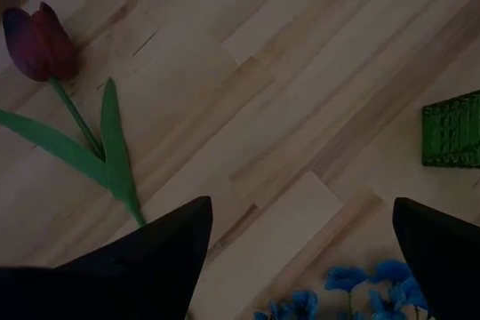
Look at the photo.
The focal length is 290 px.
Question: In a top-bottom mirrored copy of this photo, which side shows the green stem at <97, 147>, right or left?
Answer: left

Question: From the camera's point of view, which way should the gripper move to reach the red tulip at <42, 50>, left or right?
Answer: left

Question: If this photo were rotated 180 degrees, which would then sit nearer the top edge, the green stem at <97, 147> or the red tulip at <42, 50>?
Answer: the green stem

